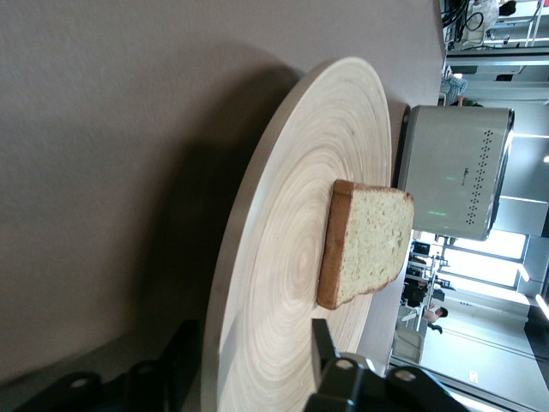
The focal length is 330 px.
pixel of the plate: x=283, y=215
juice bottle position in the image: not visible
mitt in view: 0
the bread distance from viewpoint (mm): 312
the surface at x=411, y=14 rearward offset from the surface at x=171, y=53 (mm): 401
